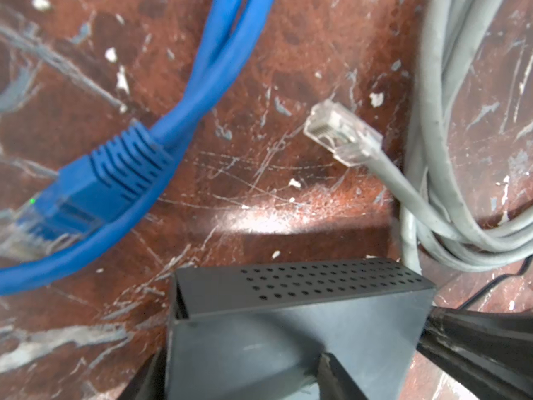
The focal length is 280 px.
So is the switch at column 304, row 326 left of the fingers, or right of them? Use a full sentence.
The lateral correction needed for the switch at column 304, row 326 is to the right.
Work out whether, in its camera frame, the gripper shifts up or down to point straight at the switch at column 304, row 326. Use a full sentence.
To point right at the switch at column 304, row 326, the image-frame shift for the gripper is up.
